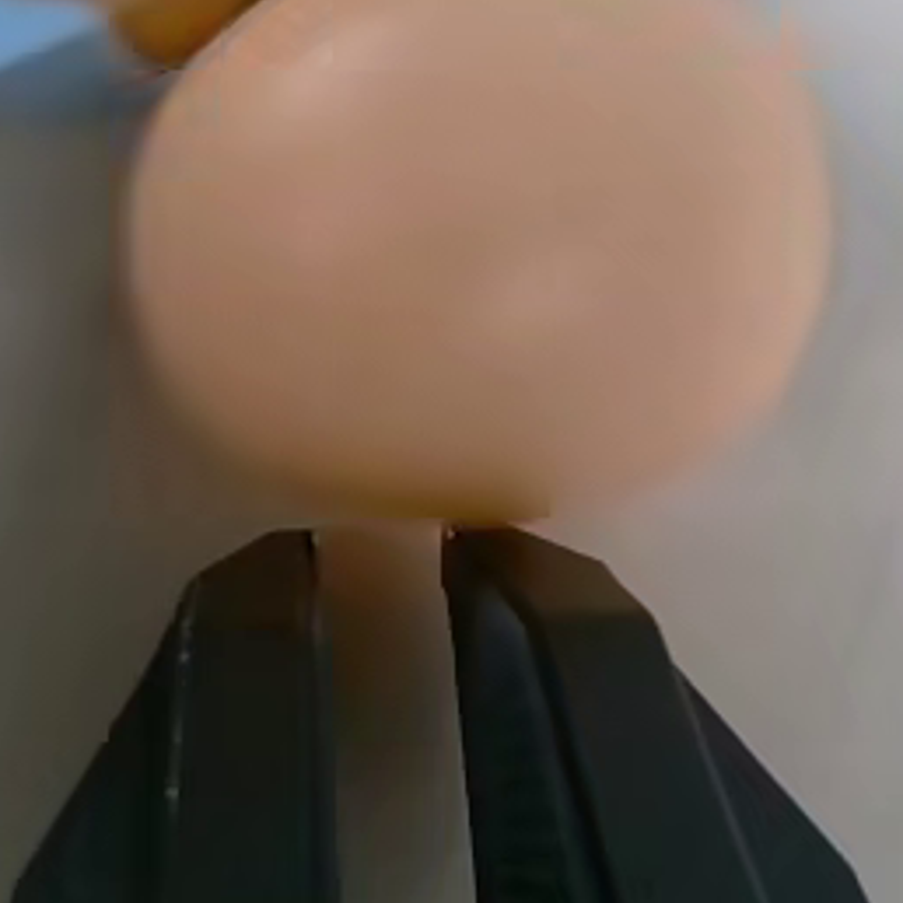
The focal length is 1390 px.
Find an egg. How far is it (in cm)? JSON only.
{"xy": [474, 218], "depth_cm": 8.0}
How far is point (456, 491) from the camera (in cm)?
8.5
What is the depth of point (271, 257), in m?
0.08
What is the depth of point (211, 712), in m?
0.07
